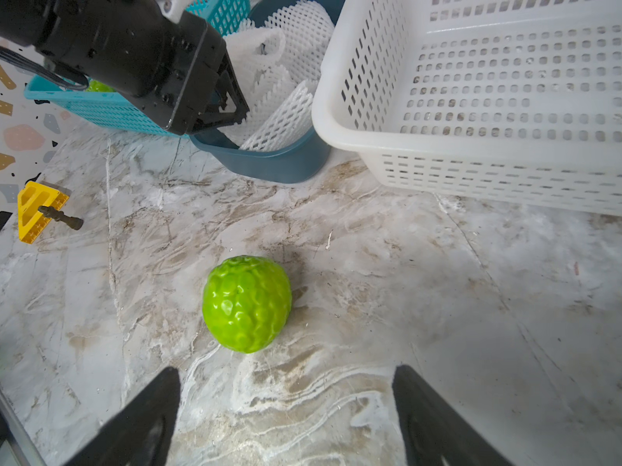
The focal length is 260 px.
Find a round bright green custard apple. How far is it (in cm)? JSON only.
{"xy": [247, 296], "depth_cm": 19.1}
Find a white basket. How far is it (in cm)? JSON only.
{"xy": [506, 101], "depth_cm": 23.8}
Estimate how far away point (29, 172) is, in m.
0.575
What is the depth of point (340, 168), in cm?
28.0
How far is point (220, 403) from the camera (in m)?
0.233
